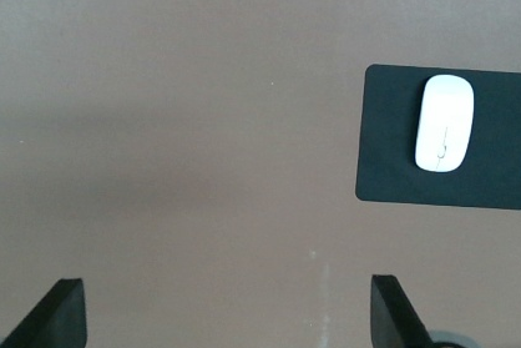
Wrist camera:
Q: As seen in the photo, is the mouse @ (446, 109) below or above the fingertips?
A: Above.
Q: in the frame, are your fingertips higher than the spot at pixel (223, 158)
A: No.
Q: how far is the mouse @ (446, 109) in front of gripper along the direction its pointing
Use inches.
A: Approximately 15.1 in.
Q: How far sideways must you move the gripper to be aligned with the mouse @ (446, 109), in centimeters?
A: 22.0 cm to the right.
